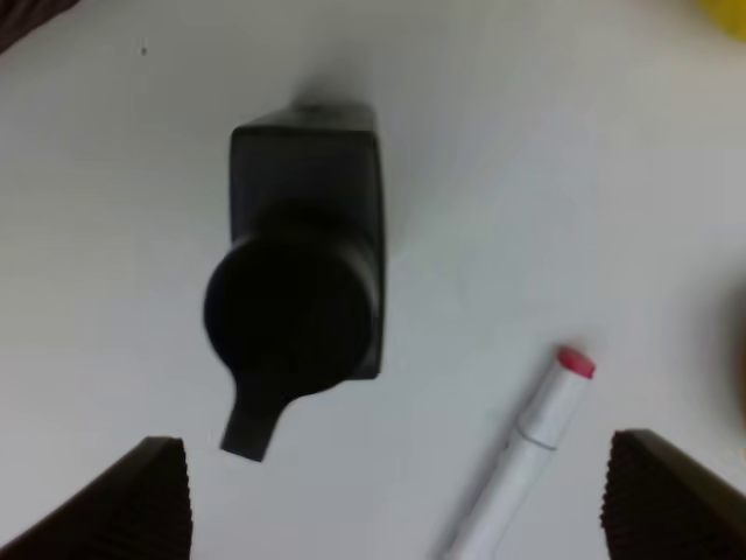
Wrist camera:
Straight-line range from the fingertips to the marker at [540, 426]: 173 mm.
